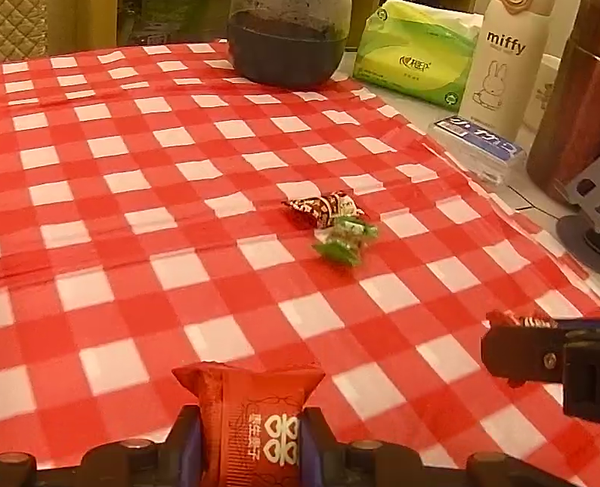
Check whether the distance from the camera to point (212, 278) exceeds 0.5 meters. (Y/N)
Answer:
N
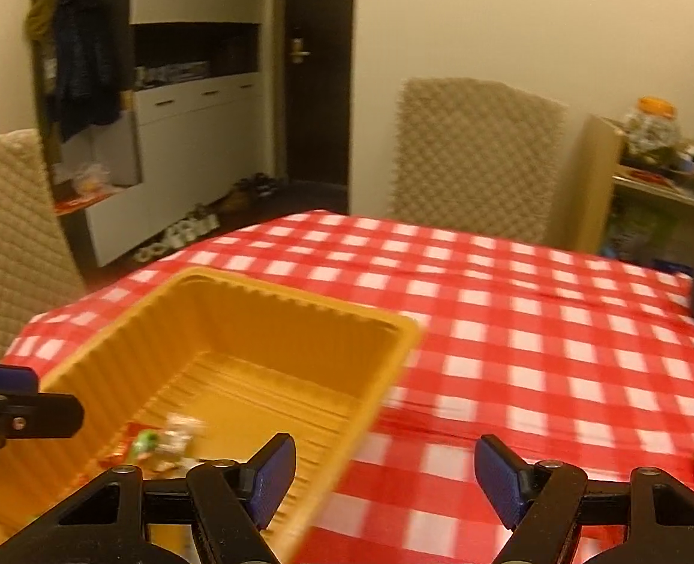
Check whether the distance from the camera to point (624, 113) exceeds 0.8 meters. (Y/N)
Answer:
Y
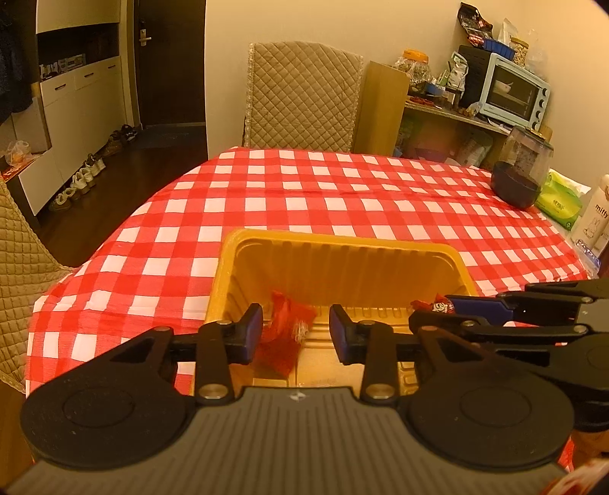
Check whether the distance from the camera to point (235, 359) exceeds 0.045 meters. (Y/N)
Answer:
Y
